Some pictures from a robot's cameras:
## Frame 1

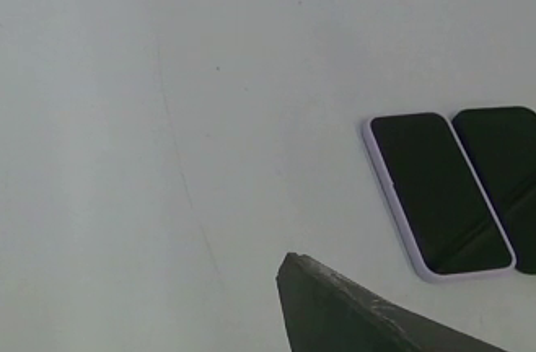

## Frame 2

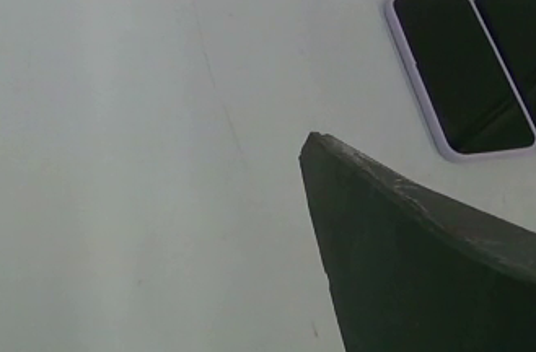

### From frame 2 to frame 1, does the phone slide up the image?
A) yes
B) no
B

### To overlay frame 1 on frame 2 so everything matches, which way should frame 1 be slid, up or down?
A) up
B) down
A

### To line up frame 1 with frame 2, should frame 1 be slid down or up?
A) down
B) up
B

